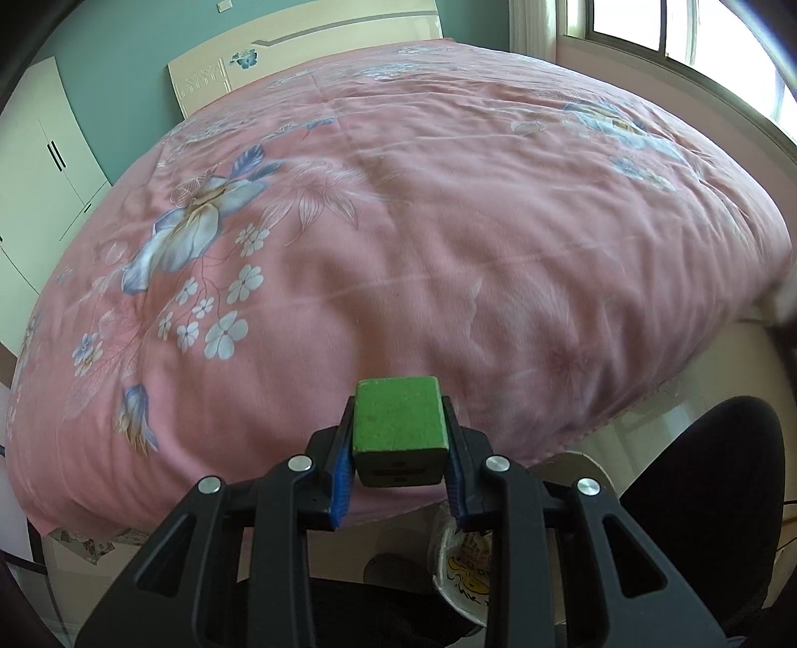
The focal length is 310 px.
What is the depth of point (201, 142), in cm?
51.2
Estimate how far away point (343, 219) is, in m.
0.196
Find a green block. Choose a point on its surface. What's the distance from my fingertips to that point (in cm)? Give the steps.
Where the fingertips would meet: pixel (401, 410), depth ≈ 13.1 cm
Green block: pixel (399, 437), depth ≈ 8.7 cm
Forward = object depth - fingertip depth = 8.7 - 13.1 = -4.4 cm
Right of the fingertips ≈ 0.0 cm
Down from the fingertips ≈ -0.3 cm
Distance = sqrt(forward^2 + right^2 + down^2) = sqrt((-4.4)^2 + 0.0^2 + (-0.3)^2) = 4.4 cm
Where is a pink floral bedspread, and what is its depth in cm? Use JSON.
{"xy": [507, 228], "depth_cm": 17.3}
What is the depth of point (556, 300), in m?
0.157
